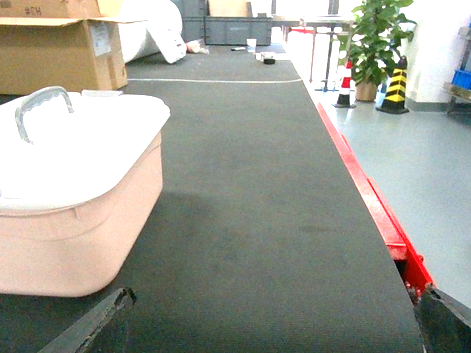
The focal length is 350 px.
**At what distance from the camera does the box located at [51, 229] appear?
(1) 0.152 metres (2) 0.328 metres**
(2)

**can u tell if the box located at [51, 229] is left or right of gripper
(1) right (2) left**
(2)

